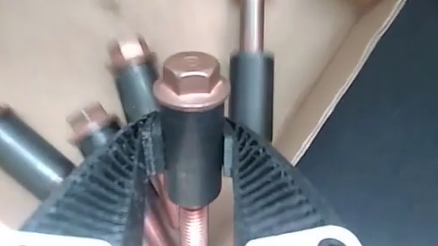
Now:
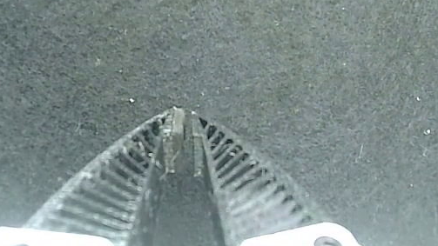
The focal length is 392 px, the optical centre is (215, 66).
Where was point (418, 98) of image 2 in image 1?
out of view
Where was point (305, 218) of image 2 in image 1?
on the gripper
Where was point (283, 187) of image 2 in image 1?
on the gripper
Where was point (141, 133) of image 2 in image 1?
on the gripper
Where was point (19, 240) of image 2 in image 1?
on the gripper
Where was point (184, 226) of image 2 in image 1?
out of view
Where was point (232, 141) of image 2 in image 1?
on the gripper
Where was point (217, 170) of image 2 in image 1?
on the gripper
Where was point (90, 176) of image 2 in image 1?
on the gripper
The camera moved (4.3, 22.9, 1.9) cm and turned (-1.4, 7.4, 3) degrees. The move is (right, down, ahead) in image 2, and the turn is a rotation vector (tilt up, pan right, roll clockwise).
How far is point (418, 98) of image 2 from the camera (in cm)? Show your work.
In image 1: out of view, so can't triangulate
Estimated depth ≈ 14.4 cm
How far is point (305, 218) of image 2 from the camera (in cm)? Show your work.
In image 1: it moves with the camera, so can't triangulate
Estimated depth ≈ 9.0 cm
